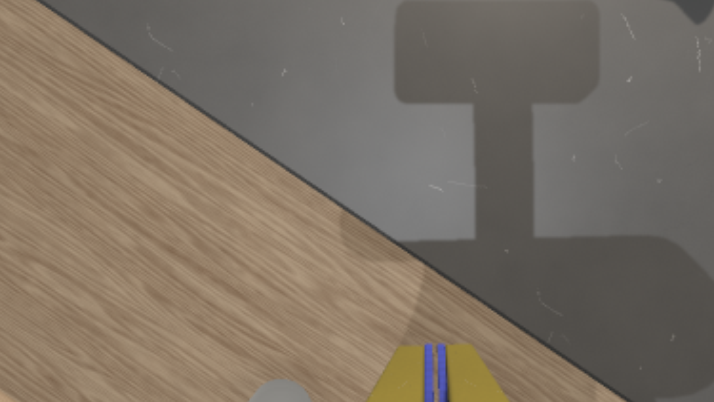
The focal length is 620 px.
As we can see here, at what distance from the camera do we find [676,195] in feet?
0.810

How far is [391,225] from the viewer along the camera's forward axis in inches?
10.44

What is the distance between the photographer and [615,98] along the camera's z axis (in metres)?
0.247

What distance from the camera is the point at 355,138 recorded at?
264mm

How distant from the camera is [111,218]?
952 mm

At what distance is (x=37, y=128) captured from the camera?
956 millimetres

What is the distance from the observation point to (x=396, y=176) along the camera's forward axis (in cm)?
26.3

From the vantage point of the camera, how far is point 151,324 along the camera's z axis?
957mm

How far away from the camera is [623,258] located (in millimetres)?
252
